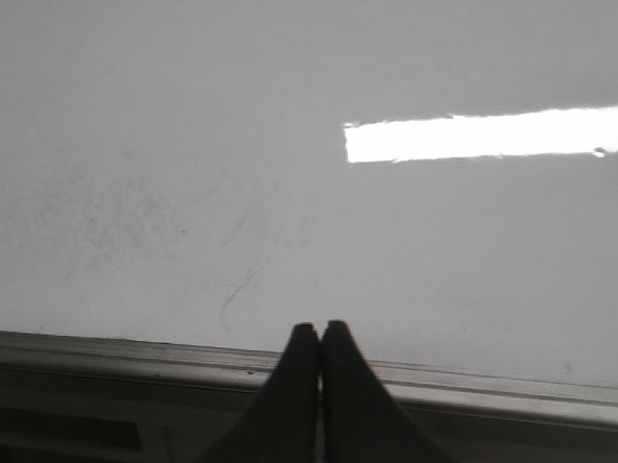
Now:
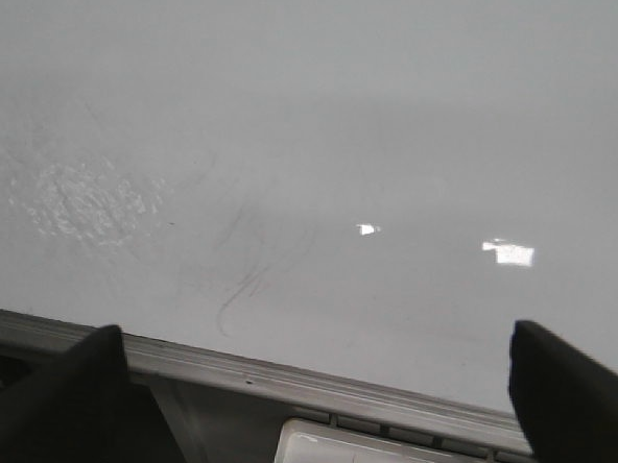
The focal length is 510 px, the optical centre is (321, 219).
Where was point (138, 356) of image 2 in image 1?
[140, 360]
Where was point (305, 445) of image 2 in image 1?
out of view
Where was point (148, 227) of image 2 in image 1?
[162, 238]
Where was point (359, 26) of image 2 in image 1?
[342, 62]
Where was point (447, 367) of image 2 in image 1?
[448, 333]
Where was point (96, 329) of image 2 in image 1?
[102, 339]
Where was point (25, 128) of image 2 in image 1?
[65, 170]
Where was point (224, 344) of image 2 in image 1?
[226, 339]
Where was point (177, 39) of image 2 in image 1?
[199, 89]
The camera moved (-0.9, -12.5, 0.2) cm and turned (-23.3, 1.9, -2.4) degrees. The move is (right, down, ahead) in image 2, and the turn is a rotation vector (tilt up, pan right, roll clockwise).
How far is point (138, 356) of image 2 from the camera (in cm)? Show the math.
Match in image 1: (140, 360)
Lens distortion: small
With the camera's turn undone = (140, 360) rotated by (23.3, -1.9, 2.4) degrees = (124, 141)
Shift in y = 141 − 356 = -215 px
Pixels from centre = 141 − 219 = -78 px
Depth = (focal length × move down − pixels from centre × move ahead) ÷ shift = (510 × (-12.5) − (-78) × 0.2) ÷ (-215) = (-6375 − (-15.6)) ÷ (-215) = -6359.4 ÷ (-215) = 29.6 cm
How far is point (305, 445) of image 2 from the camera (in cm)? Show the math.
Match in image 1: out of view, so can't triangulate
Depth ≈ 40.5 cm
